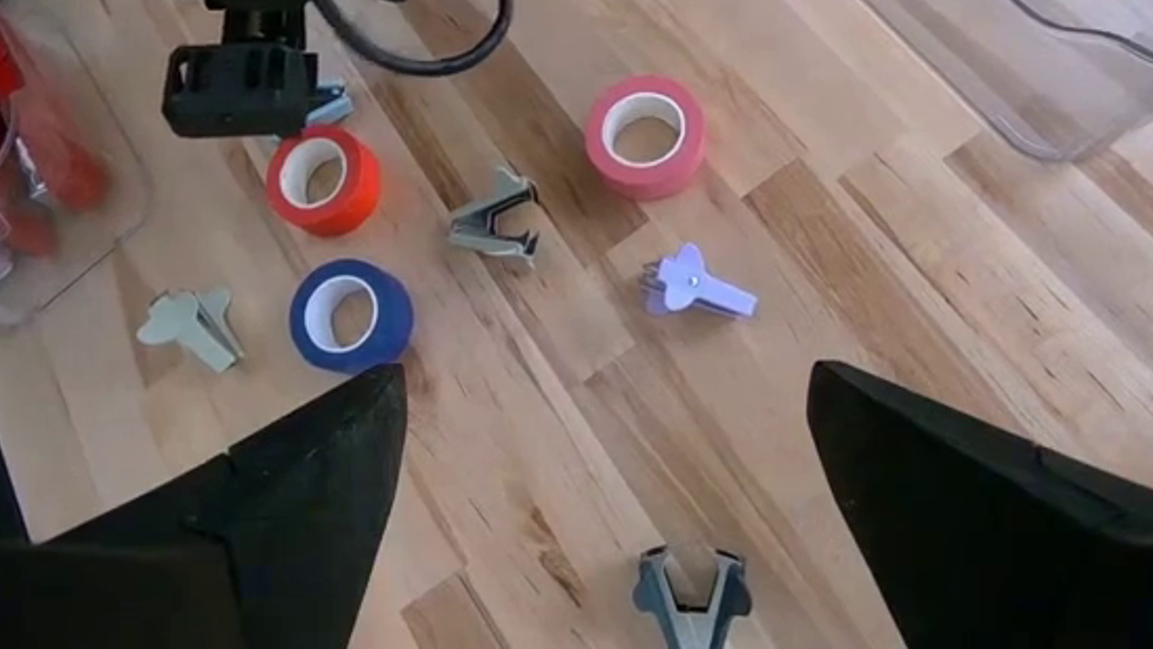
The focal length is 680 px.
If I exchange the positions of the red tape roll at (647,95) and the orange tape roll at (328,217), which way does the red tape roll at (647,95) travel in this photo, left or right?
left
Would the orange tape roll at (328,217) have to move rightward in the picture to reach its centre?
yes
